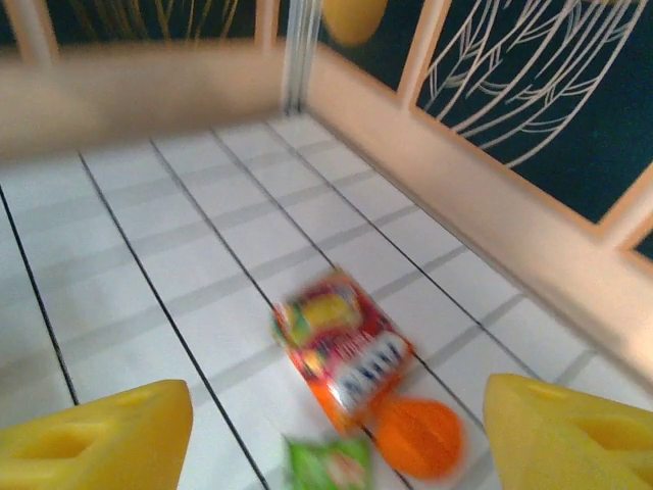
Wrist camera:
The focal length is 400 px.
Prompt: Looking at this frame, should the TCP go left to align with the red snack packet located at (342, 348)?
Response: Nope

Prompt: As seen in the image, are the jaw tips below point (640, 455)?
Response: Nope

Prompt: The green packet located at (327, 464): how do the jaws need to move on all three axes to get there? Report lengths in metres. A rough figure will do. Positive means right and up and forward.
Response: (0.00, -0.23, 0.15)

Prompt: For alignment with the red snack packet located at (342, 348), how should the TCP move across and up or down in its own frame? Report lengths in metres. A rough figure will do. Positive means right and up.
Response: (0.01, -0.18)

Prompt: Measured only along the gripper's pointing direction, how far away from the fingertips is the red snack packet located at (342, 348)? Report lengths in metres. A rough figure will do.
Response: 0.23

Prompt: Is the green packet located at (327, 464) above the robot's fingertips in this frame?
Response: Nope

